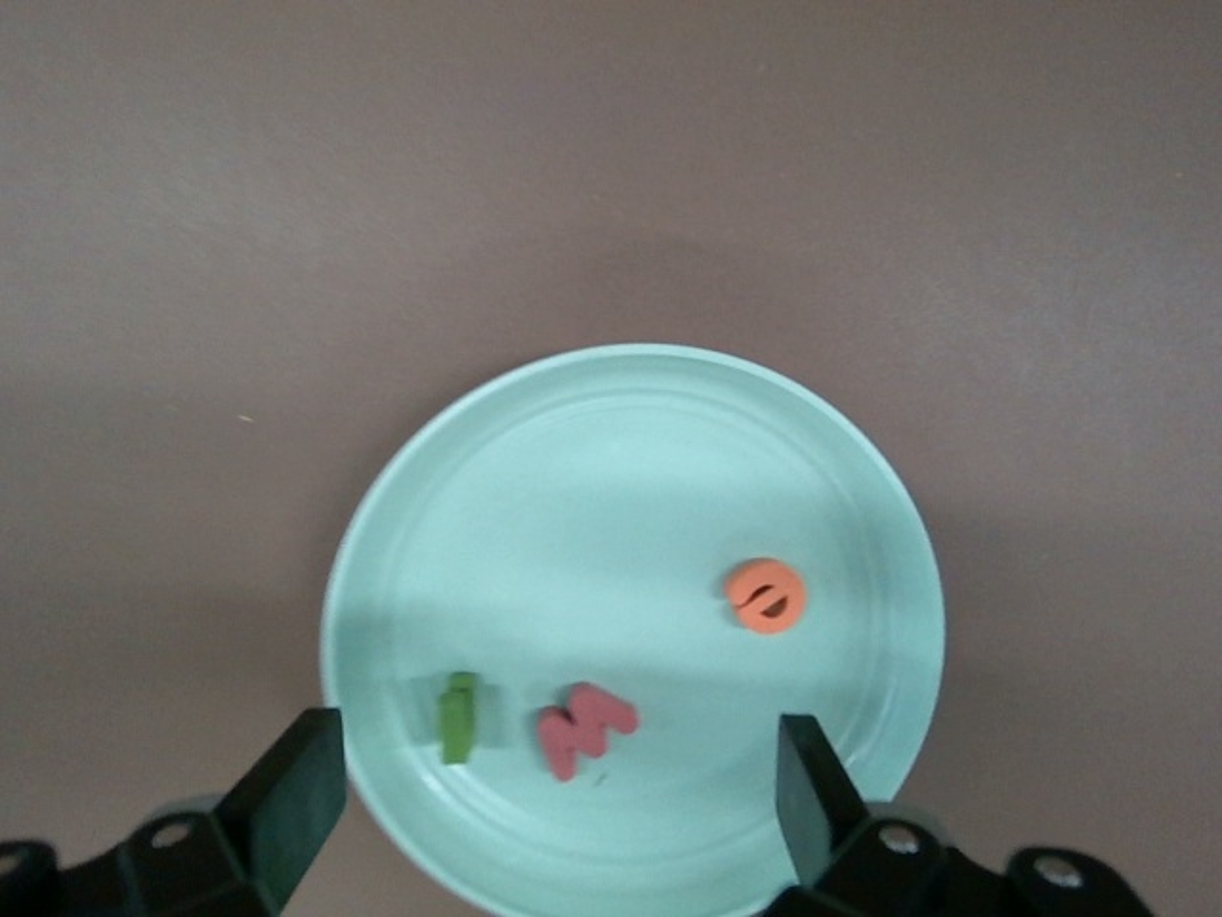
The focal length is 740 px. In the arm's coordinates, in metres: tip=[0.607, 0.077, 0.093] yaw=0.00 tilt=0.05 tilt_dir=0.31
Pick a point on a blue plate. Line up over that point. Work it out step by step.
Blue plate: at (545, 545)
Going straight down, the gripper lands at: (568, 610)
Offset right in the image ≈ -0.007 m
Offset up in the image ≈ 0.023 m
Image right, in the arm's axes = (cos(yaw), sin(yaw)) = (cos(0.00), sin(0.00)) = (1.000, 0.000)
Image up, in the arm's axes = (-sin(yaw), cos(yaw)) = (0.000, 1.000)
Move = offset right × image right + offset up × image up = -0.007 × (1.000, 0.000) + 0.023 × (0.000, 1.000) = (-0.007, 0.023) m
Goal = tip + move = (0.607, 0.077) + (-0.007, 0.023) = (0.600, 0.100) m
Distance to move = √((-0.007)² + 0.023²) = 0.024 m
Lined up before moving (within 0.02 m)? 0.024 ≥ 0.02, so no
